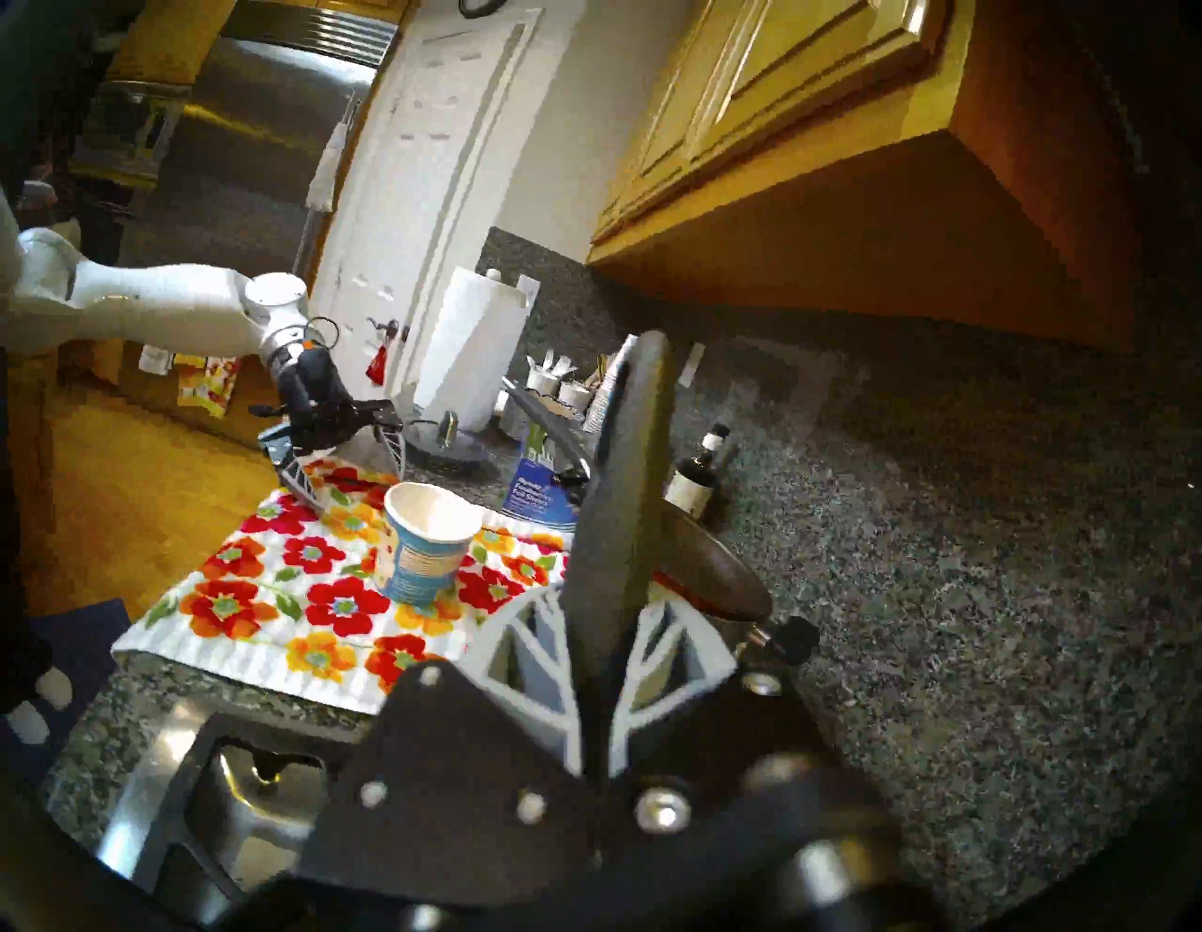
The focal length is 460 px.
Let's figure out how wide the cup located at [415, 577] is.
68 millimetres

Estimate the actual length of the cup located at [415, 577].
114 millimetres

